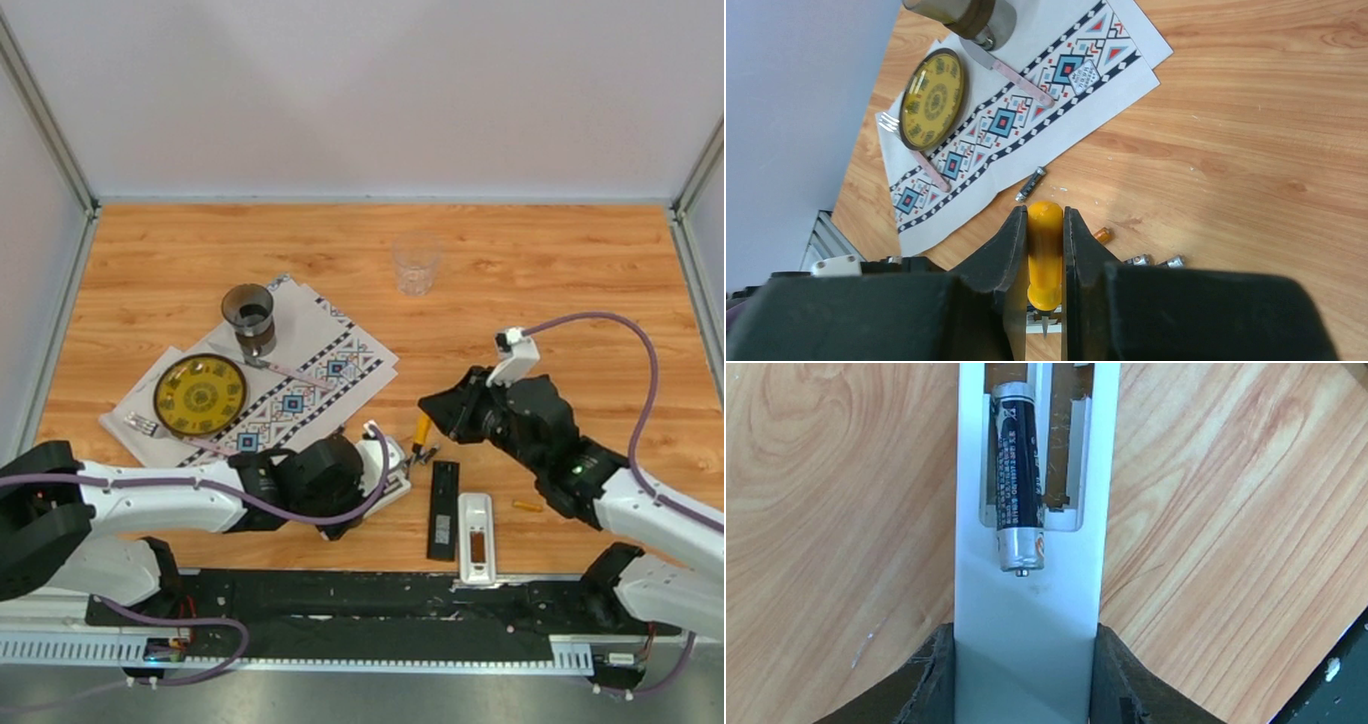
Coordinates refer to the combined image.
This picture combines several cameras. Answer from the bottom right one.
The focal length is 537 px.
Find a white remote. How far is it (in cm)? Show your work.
Pixel: (1029, 607)
Edges: (955, 554), (1102, 558)
Apparent size = √((1102 − 955)² + (558 − 554)²) = 147 px
Real size ≈ 3.4 cm
Depth = focal length × real size ÷ apparent size = 537 × 3.4 ÷ 147 = 12.4 cm
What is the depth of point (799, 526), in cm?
14.6
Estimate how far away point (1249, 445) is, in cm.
14.6
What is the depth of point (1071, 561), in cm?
12.5
